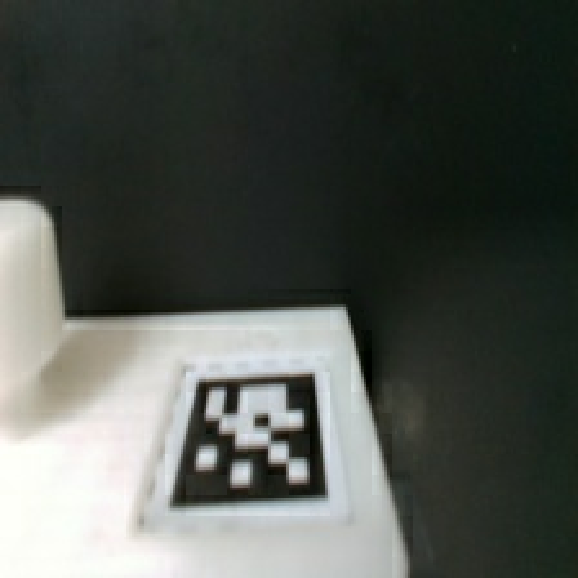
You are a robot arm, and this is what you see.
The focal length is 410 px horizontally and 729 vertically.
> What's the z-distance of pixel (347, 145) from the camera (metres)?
0.08 m.
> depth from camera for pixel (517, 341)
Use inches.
4 in.
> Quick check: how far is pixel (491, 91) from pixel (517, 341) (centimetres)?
3 cm.
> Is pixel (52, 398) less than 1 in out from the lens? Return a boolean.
False
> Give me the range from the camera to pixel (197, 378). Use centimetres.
7 cm.
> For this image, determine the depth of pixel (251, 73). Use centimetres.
8 cm.
